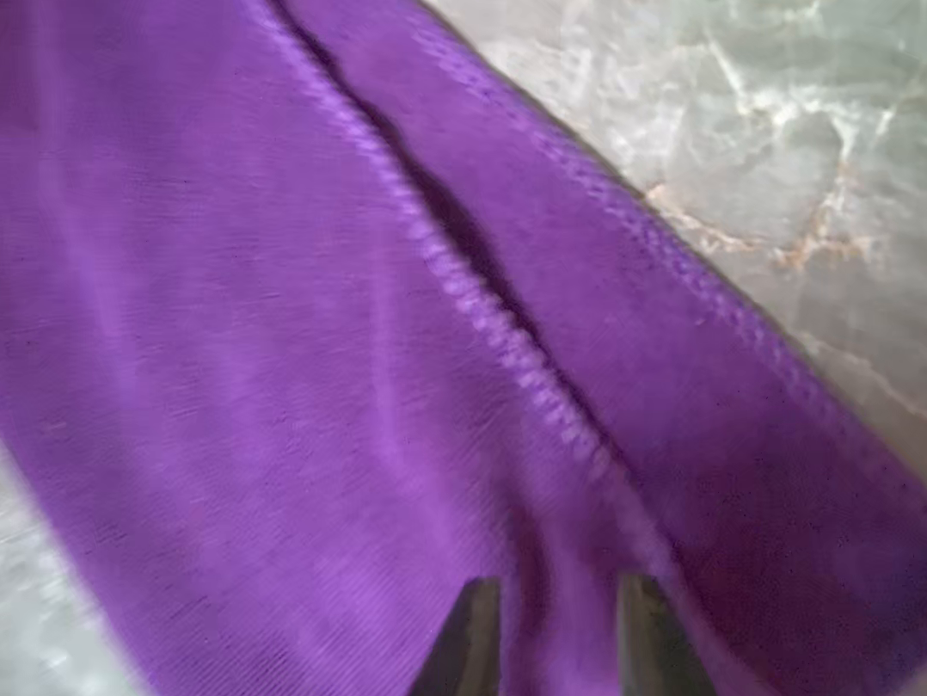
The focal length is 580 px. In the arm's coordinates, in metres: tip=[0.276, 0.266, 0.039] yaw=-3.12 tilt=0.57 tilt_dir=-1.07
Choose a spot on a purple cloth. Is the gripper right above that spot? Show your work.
Purple cloth: pixel (352, 362)
Going straight down, the gripper lands at: (584, 564)
Offset right in the image ≈ -0.054 m
Offset up in the image ≈ 0.036 m
Image right, in the arm's axes = (cos(yaw), sin(yaw)) = (cos(-3.12), sin(-3.12)) = (-1.000, -0.022)
Image up, in the arm's axes = (-sin(yaw), cos(yaw)) = (0.022, -1.000)
Move = offset right × image right + offset up × image up = -0.054 × (-1.000, -0.022) + 0.036 × (0.022, -1.000) = (0.055, -0.035) m
Goal = tip + move = (0.276, 0.266) + (0.055, -0.035) = (0.331, 0.231) m
Distance to move = √(0.055² + (-0.035)²) = 0.065 m
Lined up (within 0.02 m)? 0.065 ≥ 0.02, so no
